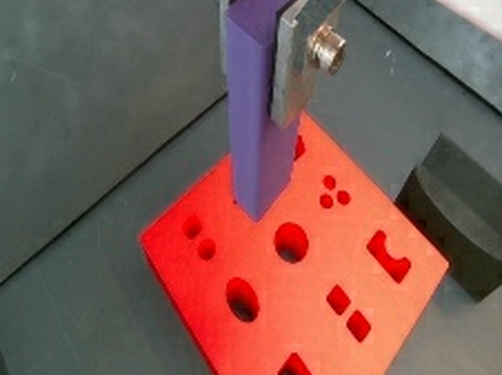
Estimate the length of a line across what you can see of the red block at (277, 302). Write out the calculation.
Actual size ≈ 23.1 cm
Edge pixels: (209, 365), (388, 200)
Size in pixels = sqrt((388 - 209)^2 + (365 - 200)^2) = 243 px
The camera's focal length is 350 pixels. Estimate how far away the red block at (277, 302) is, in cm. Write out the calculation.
Distance = focal length * actual size / size in pixels = 350 * 23.1 / 243 = 33.3 cm
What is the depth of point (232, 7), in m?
0.133
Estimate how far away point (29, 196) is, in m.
0.377
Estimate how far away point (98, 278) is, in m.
0.391
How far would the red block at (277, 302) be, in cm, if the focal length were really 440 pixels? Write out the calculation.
Distance = focal length * actual size / size in pixels = 440 * 23.1 / 243 = 41.8 cm
